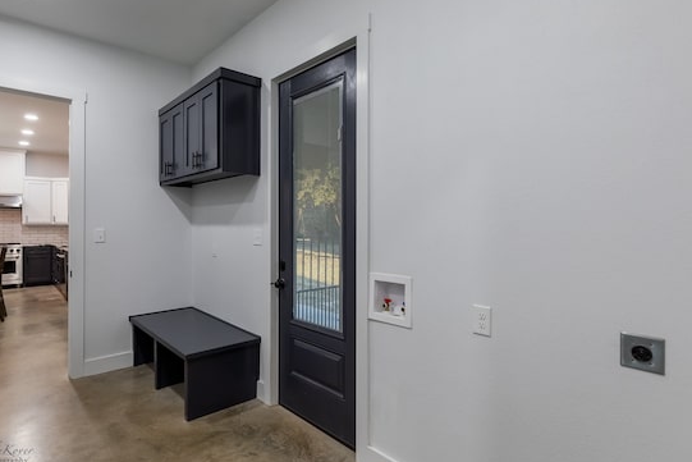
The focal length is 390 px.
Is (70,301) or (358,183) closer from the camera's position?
(358,183)

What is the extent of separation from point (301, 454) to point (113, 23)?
11.4ft

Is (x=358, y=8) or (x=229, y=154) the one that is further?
(x=229, y=154)

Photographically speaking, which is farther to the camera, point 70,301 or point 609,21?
point 70,301

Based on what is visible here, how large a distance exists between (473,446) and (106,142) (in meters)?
3.68

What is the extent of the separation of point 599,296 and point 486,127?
76cm

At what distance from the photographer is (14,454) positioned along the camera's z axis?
224cm

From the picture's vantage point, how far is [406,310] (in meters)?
1.95

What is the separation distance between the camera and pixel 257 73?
2971 millimetres

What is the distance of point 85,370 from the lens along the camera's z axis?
3412 mm

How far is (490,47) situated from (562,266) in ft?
3.03

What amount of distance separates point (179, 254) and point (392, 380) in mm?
2750

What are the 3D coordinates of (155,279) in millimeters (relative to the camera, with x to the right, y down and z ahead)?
(-1846, 466, 3782)

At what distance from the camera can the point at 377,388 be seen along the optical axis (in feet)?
6.89

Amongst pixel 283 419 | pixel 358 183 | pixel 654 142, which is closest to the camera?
pixel 654 142

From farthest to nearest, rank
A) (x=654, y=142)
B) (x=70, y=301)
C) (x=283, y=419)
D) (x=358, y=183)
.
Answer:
(x=70, y=301)
(x=283, y=419)
(x=358, y=183)
(x=654, y=142)

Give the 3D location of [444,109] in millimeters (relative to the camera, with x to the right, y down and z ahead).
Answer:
(449, -557, 1758)

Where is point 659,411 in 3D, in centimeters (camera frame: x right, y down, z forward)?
(97, 56, 123)

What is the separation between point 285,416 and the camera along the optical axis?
2.73 meters

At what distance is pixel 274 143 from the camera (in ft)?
9.22

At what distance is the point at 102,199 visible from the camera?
3.49 meters

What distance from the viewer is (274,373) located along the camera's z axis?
288 centimetres

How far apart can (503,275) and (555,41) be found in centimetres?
90
